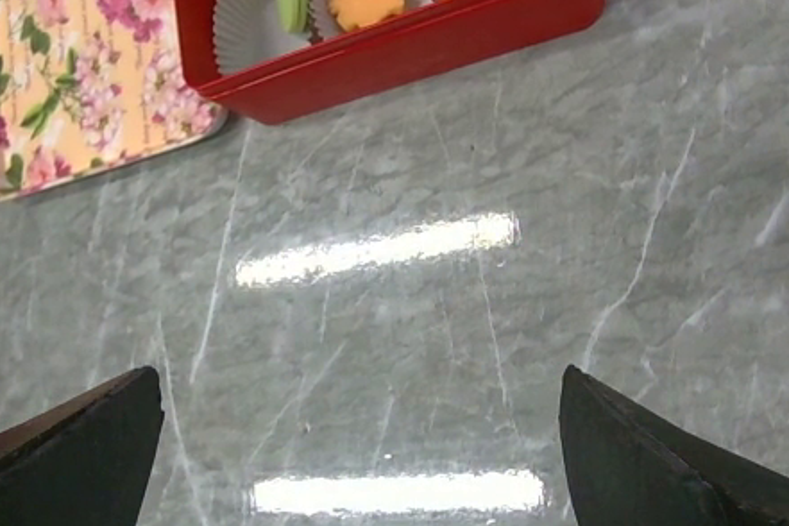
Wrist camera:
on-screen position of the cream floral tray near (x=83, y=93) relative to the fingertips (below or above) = above
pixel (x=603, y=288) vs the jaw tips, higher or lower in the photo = higher
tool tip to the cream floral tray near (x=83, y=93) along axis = 31.8 centimetres
